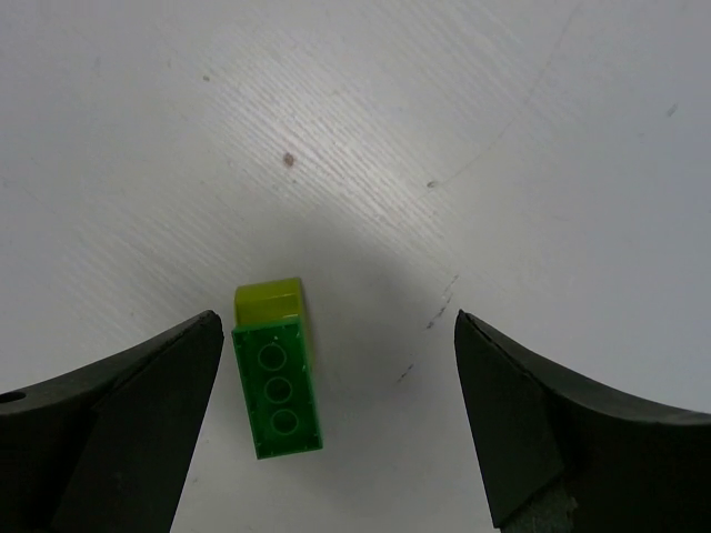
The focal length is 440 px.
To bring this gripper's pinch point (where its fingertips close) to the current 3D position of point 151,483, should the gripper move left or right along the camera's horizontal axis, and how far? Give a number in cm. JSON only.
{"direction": "left", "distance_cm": 4.1}

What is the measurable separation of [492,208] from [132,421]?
0.194 m

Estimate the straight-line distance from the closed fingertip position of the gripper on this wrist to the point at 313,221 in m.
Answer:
0.089

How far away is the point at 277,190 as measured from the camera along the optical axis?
223 millimetres

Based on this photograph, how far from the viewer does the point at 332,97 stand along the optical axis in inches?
8.57

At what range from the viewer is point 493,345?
0.365 feet

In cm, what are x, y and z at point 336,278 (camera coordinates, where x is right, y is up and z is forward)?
(-1.0, -0.3, 23.0)

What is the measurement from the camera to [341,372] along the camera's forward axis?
237 mm

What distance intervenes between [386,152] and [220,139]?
0.084m

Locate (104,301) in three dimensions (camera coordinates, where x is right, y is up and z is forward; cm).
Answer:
(-13.1, -1.5, 22.6)

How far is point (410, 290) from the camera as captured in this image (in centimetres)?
23.3

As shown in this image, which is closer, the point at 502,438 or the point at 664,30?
the point at 502,438

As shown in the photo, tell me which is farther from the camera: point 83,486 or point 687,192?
point 687,192

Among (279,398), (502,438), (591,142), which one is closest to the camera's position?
(502,438)

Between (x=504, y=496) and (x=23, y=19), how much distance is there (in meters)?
0.280

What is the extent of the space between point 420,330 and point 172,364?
5.94 inches

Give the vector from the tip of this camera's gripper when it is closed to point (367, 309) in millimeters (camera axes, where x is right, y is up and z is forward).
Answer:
(12, -3, 84)

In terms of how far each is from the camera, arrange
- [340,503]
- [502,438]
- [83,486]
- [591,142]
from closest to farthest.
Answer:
[83,486] → [502,438] → [591,142] → [340,503]

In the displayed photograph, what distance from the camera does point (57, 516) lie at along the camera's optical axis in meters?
0.071

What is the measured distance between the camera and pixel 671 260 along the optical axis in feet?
0.782

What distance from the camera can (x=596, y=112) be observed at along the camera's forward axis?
0.225m

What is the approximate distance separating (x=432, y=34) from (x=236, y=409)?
0.724 feet

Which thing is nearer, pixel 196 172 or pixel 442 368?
pixel 196 172

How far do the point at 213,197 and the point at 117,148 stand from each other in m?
0.053

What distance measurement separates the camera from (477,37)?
0.217m

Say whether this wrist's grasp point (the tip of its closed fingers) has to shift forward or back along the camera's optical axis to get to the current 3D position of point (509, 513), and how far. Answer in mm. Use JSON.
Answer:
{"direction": "back", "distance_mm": 52}

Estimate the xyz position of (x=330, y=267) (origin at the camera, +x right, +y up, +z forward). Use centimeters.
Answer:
(-1.3, 0.3, 22.9)
